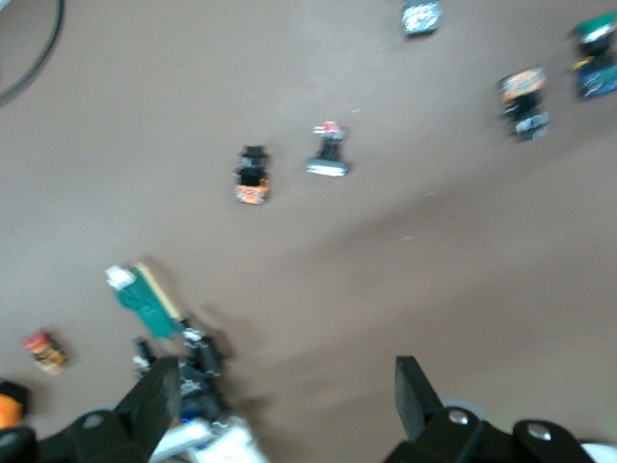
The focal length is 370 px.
Check if the point at (581, 260) is closer to camera than the switch at (145, 297). Write 1 for yes and 0 for no.

1

How far into the scene is the point at (30, 331), counting from the camera (inches)?

About 26.9 inches.

Is the point at (148, 336) less than 20 inches away from where the picture was taken? Write 1 for yes and 0 for no.

0

